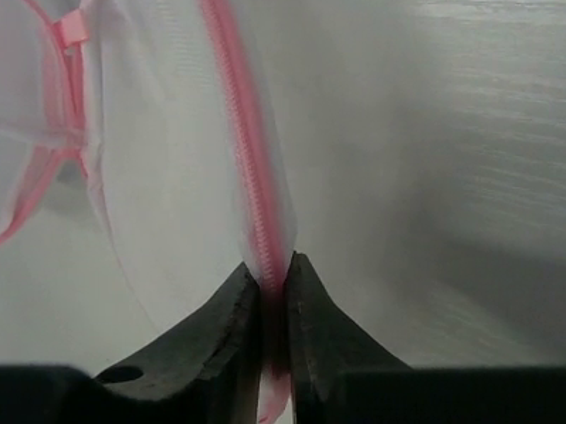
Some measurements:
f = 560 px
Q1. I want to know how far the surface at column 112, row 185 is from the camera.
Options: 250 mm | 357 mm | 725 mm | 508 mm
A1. 250 mm

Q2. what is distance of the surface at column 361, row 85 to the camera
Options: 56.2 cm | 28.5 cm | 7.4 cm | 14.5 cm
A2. 14.5 cm

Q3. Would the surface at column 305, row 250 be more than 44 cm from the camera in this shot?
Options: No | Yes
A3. No

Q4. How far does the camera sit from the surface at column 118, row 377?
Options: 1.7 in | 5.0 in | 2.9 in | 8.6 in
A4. 2.9 in

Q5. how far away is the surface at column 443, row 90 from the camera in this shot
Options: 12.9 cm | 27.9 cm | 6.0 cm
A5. 12.9 cm

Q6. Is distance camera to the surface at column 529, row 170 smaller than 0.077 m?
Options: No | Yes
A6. No

